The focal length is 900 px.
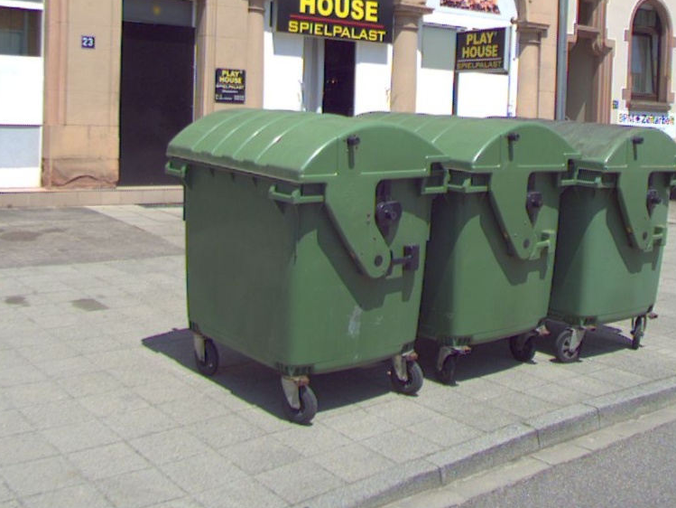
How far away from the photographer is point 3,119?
10593 millimetres

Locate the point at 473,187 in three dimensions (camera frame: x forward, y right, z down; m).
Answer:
(4.79, 0.72, -0.34)

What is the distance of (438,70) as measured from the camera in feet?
47.8

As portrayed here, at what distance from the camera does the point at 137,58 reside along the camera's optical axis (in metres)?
11.5

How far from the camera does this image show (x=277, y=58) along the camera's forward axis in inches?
498

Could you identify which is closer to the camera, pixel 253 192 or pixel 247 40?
pixel 253 192

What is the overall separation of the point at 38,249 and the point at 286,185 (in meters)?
4.66

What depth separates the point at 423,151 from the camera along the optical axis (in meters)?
4.56

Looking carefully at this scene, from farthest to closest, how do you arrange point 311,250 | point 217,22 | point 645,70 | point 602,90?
point 645,70, point 602,90, point 217,22, point 311,250

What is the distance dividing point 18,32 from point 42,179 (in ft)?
5.89

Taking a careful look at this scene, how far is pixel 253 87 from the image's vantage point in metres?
12.3

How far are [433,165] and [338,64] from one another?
13.5 m

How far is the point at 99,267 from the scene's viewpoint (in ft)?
25.1

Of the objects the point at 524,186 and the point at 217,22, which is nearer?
the point at 524,186

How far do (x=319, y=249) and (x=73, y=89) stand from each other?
7474 mm

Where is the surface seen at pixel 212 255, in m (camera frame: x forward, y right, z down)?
(4.84, -0.67, 0.00)

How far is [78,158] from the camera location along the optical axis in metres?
10.9

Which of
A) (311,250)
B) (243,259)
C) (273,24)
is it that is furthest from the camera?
(273,24)

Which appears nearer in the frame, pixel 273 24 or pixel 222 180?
pixel 222 180

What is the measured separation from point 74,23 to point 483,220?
7.43 m

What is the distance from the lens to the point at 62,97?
10718 mm

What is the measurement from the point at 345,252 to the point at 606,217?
76.9 inches

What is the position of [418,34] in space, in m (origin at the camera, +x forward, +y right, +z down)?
(14.11, 1.29, -3.37)
